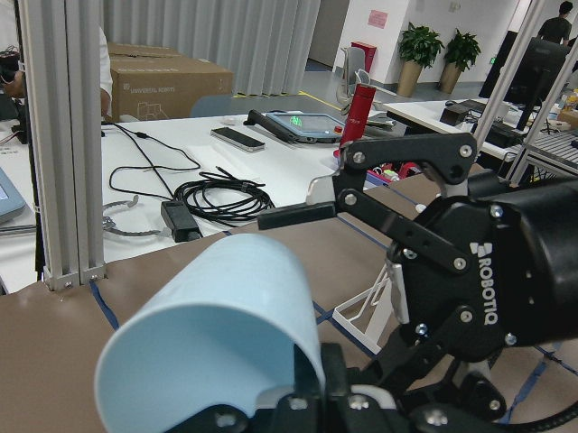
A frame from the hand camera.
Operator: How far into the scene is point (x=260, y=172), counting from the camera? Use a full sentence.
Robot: Measured from the camera, point (x=260, y=172) is 1128 millimeters away.
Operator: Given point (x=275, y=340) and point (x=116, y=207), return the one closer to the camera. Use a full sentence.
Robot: Between point (x=275, y=340) and point (x=116, y=207), the one closer to the camera is point (x=275, y=340).
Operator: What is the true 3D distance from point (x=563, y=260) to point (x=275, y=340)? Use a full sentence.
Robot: Taking depth into account, point (x=563, y=260) and point (x=275, y=340) are 129 millimeters apart.
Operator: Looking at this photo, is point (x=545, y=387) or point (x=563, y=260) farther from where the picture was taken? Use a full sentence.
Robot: Of point (x=545, y=387) and point (x=563, y=260), the more remote from the camera is point (x=545, y=387).
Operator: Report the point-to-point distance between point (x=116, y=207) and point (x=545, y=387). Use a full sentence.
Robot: In the real scene, point (x=116, y=207) and point (x=545, y=387) are separated by 792 millimeters, point to point.
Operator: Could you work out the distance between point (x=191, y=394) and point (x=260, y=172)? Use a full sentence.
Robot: The vector from point (x=191, y=394) to point (x=260, y=172) has a length of 982 millimeters.
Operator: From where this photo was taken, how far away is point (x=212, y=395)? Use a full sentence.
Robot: The estimated depth of point (x=212, y=395) from the camera is 170 millimeters.
